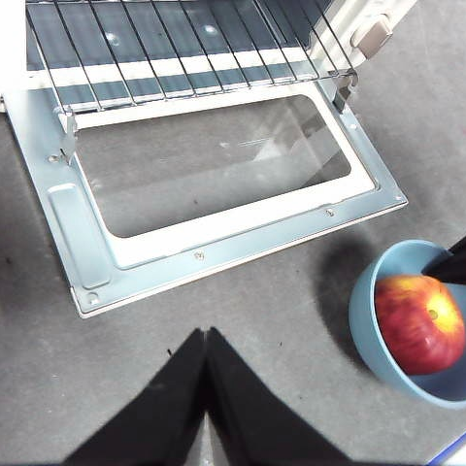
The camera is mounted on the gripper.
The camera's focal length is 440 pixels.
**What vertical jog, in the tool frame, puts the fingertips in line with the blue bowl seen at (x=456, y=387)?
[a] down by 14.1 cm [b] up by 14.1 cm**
a

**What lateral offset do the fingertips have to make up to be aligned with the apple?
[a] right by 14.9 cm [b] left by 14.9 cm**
a

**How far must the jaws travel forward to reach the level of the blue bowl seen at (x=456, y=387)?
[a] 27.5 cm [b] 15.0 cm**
b

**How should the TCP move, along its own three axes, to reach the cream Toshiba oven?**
Left by 1.3 cm, up by 0.9 cm and forward by 29.2 cm.

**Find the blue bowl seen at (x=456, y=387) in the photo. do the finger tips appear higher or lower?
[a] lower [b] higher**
b

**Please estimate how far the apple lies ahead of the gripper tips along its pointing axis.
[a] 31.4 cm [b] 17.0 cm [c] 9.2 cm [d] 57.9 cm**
b

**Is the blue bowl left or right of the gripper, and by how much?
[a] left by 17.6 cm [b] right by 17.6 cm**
b

